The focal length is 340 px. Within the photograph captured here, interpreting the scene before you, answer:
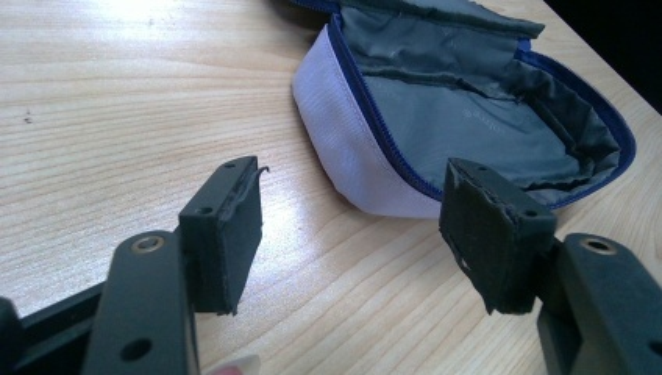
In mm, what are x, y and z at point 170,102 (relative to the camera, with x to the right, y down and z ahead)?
(-72, -38, 153)

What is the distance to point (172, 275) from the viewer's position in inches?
2.45

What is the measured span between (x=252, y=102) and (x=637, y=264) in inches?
6.19

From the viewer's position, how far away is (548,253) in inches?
2.90

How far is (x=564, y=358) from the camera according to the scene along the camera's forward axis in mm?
63

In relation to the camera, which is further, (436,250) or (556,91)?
(556,91)

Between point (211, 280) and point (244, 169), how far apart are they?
0.103 feet

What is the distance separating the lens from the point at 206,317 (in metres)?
0.115

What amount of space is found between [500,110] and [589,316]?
22.7 centimetres

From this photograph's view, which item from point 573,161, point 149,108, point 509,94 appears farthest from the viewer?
point 509,94

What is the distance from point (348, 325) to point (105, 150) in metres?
0.117

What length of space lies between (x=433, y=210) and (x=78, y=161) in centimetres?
14.0

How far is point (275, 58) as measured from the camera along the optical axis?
0.196 meters

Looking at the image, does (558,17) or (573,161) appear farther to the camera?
(558,17)

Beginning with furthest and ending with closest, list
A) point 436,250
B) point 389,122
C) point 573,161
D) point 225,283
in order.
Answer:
point 573,161 > point 389,122 > point 436,250 > point 225,283

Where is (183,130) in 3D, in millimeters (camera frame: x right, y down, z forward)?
(-64, -25, 148)

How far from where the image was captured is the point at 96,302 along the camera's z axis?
0.065m

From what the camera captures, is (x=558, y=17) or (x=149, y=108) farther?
(x=558, y=17)

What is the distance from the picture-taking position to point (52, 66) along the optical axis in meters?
0.139

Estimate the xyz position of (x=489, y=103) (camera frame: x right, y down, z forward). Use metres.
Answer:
(0.119, -0.062, 0.250)

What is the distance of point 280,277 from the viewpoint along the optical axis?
132mm

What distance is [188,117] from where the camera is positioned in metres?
0.152

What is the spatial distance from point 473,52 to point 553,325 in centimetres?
22.9
